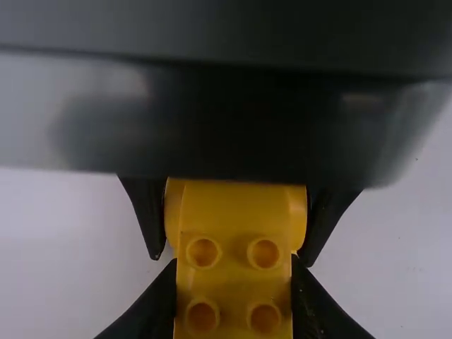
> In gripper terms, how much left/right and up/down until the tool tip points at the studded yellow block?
Roughly 0.0cm to the right and 2.3cm up.
